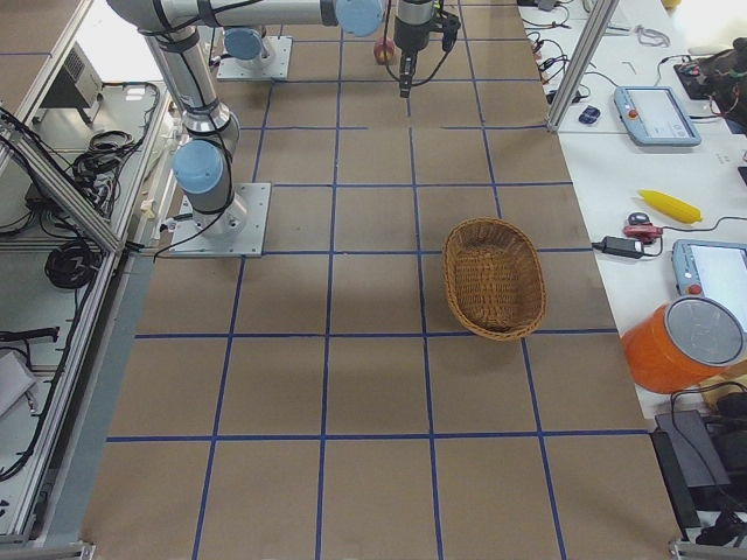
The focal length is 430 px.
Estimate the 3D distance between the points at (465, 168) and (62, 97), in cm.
218.4
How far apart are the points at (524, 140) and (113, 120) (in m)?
2.24
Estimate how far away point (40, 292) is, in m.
1.87
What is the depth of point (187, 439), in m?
0.95
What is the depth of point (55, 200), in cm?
162.9
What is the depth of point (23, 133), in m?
1.45
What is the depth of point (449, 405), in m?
0.98
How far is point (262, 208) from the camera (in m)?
1.25
